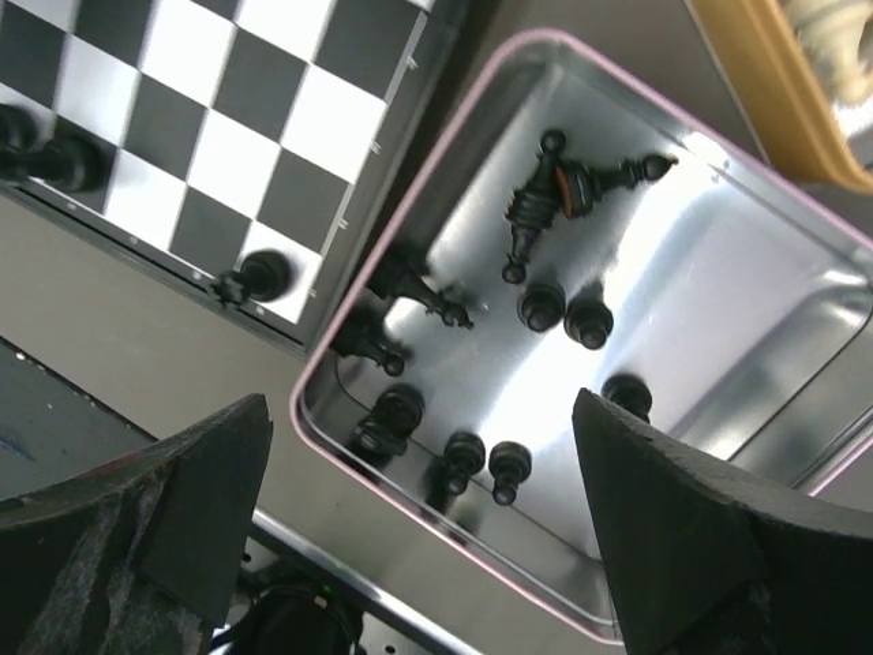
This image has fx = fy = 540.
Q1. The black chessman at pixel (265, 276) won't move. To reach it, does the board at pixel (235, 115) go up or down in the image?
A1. down

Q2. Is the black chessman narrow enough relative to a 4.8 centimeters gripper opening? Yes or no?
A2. yes

